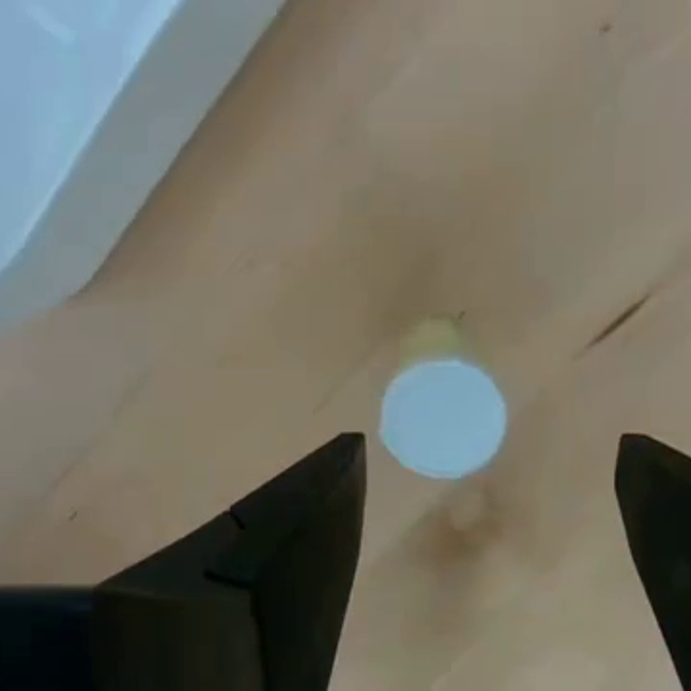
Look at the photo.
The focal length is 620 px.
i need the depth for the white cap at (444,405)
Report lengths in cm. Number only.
12.8
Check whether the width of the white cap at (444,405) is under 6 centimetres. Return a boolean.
true
